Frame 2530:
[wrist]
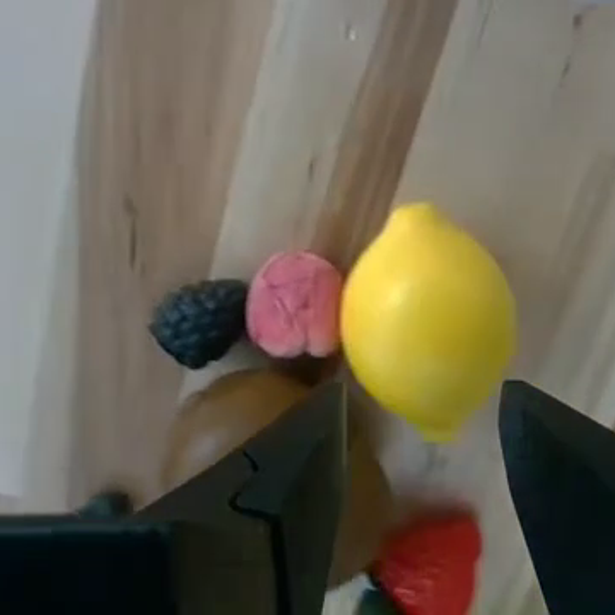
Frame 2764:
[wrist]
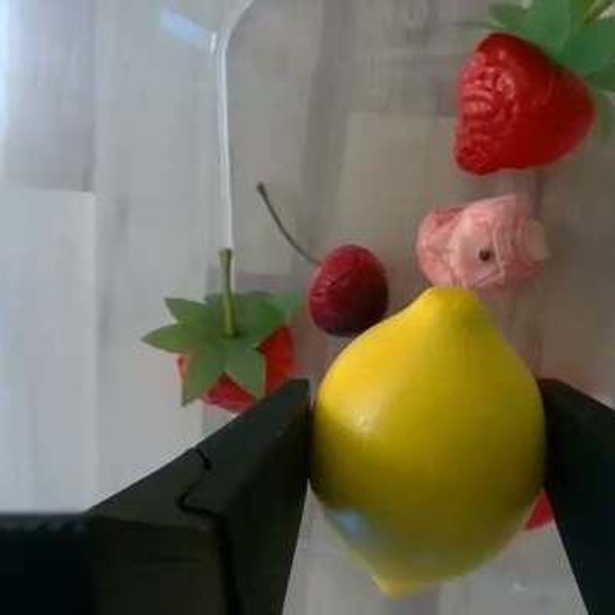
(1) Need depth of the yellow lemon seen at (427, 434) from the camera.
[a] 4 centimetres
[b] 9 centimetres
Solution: b
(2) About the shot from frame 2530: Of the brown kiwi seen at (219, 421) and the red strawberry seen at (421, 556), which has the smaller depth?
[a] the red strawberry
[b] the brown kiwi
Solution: b
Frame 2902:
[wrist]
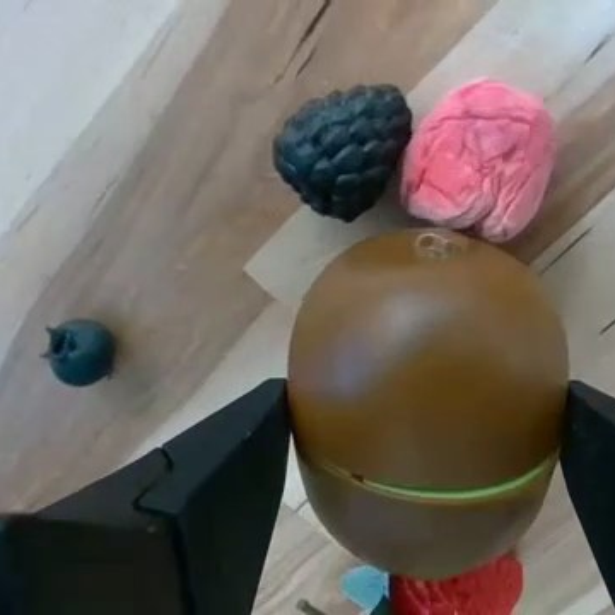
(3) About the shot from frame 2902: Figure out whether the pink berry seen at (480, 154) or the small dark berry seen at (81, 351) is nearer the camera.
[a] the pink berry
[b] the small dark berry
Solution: a
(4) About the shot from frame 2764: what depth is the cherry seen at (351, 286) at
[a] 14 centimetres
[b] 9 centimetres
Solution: a
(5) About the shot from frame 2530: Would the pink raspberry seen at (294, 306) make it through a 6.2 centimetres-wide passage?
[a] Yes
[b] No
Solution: a
